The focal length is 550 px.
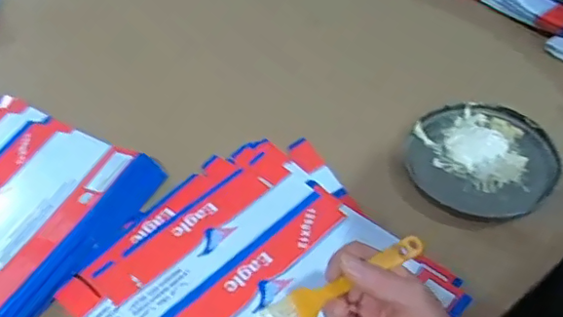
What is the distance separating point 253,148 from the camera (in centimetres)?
67.1

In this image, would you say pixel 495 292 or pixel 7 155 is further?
pixel 7 155

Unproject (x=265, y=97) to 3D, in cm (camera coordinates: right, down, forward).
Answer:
(-3.2, -12.3, 109.2)

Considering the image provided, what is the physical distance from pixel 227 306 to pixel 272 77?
1.966ft

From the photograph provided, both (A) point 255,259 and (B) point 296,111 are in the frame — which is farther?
(B) point 296,111

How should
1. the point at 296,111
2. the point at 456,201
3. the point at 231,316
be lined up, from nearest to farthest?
the point at 231,316 < the point at 456,201 < the point at 296,111

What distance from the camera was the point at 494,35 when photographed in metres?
0.782

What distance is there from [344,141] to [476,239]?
0.537 meters

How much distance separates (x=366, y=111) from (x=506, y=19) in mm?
303

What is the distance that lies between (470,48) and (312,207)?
14.40 inches

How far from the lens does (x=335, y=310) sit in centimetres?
36.5

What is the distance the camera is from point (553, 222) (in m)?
0.565

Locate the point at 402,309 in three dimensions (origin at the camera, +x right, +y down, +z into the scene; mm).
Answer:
(80, 99, 358)

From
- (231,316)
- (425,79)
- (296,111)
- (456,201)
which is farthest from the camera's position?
(296,111)

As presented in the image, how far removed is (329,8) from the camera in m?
0.846

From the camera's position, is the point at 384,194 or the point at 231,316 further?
the point at 384,194

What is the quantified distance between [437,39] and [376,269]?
510 millimetres

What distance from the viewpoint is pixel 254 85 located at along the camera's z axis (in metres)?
1.084

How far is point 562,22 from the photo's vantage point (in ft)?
2.486

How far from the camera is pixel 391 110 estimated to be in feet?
3.237

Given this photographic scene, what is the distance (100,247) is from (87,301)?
6.5cm

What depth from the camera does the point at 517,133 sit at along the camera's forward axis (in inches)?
25.86

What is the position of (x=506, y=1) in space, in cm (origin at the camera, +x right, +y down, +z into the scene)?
(33.4, -23.2, 80.4)
